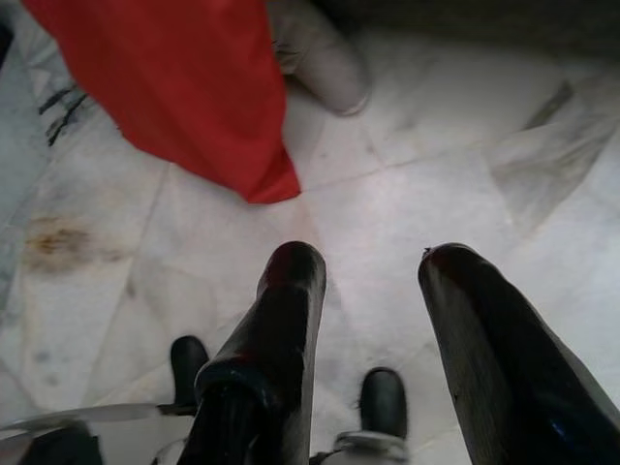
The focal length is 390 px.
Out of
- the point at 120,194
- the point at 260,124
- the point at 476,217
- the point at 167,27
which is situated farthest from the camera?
the point at 120,194

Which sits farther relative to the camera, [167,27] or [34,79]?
[34,79]

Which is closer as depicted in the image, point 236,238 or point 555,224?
point 555,224

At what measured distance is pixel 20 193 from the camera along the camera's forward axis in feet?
2.64

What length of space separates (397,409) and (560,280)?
0.30 m

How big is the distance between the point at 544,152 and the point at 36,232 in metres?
0.94

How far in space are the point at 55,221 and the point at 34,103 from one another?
0.28m

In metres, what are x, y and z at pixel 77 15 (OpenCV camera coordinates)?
(-0.230, -0.214, 0.388)

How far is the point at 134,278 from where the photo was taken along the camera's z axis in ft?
2.34

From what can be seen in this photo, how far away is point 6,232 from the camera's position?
2.608 ft

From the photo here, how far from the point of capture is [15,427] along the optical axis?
0.34 m

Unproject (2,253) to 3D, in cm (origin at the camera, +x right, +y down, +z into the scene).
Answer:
(-61.8, 4.9, 78.6)

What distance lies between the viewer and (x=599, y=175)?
579 mm

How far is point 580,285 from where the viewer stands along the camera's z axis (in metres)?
0.56

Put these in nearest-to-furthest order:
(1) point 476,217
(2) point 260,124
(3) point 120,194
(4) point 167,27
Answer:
(4) point 167,27 → (2) point 260,124 → (1) point 476,217 → (3) point 120,194

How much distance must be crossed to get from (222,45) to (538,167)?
0.50m

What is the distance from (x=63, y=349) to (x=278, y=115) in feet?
1.94

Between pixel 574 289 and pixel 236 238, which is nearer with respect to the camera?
pixel 574 289

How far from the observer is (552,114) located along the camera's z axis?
608 millimetres

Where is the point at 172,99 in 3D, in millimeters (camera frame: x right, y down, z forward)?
(-161, -154, 464)

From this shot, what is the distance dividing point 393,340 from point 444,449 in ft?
0.55

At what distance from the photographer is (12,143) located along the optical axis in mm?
830

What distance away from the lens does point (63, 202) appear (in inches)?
30.59
